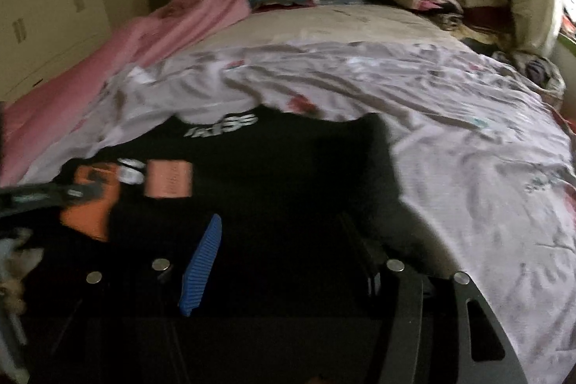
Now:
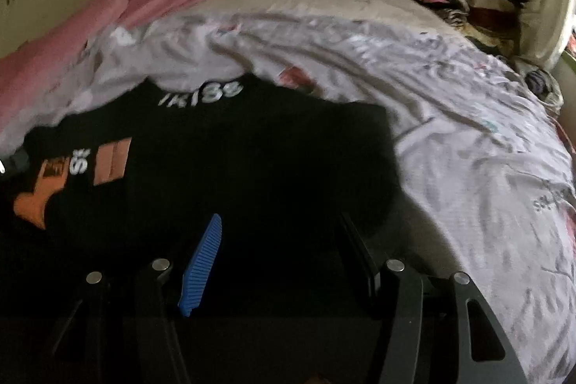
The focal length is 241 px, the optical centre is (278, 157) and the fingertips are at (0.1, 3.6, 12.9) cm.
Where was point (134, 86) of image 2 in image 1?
[162, 122]
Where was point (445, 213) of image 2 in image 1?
[433, 203]
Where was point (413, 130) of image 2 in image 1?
[403, 137]
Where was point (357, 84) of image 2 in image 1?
[354, 104]
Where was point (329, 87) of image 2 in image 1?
[330, 110]
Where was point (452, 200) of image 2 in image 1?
[440, 193]
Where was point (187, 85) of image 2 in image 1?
[208, 118]
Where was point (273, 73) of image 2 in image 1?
[281, 102]
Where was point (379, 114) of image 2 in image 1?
[374, 128]
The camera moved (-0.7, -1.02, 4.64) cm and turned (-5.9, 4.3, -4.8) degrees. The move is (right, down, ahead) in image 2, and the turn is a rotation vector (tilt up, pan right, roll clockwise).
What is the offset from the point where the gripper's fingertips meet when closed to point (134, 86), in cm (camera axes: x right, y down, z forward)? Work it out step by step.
In image 1: (162, 122)
Lens distortion: too large to triangulate
Estimated depth ≈ 24.8 cm
Right of the camera ≈ -17.6 cm
Down from the camera ≈ -8.7 cm
From the fingertips = (right, down, depth) − fingertips = (-17.6, -8.7, 24.8) − (0.1, 3.6, 12.9) = (-17.7, -12.3, 11.9) cm
Would the fingertips close on that exact spot? no
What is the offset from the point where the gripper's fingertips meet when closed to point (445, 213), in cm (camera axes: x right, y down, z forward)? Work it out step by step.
In image 1: (433, 203)
Lens distortion: too large to triangulate
Estimated depth ≈ 15.5 cm
Right of the camera ≈ 13.4 cm
Down from the camera ≈ 4.5 cm
From the fingertips = (right, down, depth) − fingertips = (13.4, 4.5, 15.5) − (0.1, 3.6, 12.9) = (13.3, 0.9, 2.6) cm
Would the fingertips close on that exact spot? no
